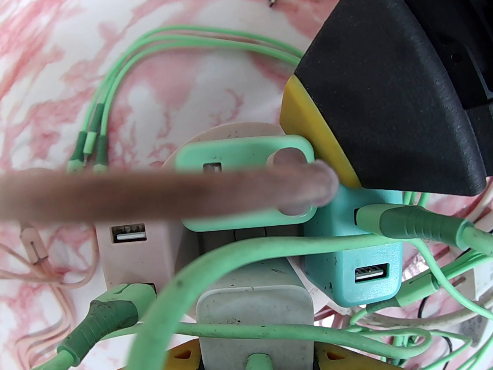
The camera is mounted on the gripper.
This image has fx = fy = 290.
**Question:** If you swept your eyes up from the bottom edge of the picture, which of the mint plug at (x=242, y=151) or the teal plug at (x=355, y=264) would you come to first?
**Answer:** the teal plug

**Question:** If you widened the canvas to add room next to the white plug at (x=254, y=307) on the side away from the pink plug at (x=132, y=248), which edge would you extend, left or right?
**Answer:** right

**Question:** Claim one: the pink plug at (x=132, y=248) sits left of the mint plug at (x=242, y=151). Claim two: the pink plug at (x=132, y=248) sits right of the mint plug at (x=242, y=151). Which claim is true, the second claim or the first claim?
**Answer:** the first claim

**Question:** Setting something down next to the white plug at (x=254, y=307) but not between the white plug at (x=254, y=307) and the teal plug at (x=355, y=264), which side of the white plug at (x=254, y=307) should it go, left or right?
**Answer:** left

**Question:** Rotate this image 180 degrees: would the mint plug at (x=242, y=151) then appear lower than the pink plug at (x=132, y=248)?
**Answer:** yes

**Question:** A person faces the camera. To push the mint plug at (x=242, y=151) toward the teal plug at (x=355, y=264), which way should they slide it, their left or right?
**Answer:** left

